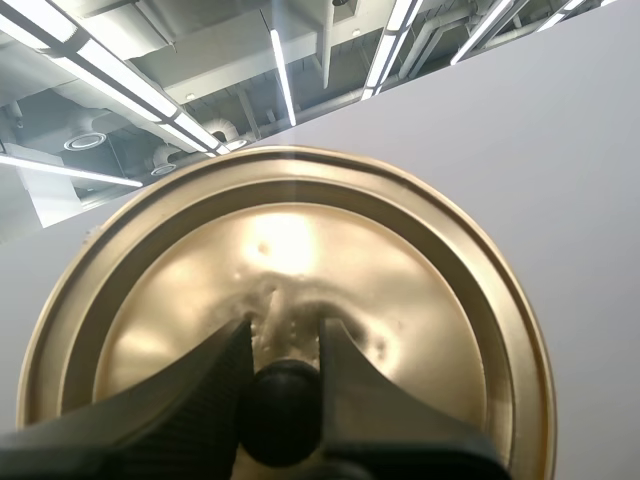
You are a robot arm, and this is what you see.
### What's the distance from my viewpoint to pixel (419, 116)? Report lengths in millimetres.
Around 334 mm.

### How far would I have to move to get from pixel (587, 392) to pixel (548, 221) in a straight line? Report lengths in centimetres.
It comes to 12.4 cm.

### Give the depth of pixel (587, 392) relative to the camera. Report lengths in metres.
Its depth is about 0.259 m.

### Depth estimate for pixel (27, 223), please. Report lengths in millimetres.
Maybe 2236 mm.

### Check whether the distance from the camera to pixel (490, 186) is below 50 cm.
yes

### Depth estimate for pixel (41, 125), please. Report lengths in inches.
That's 91.1 in.

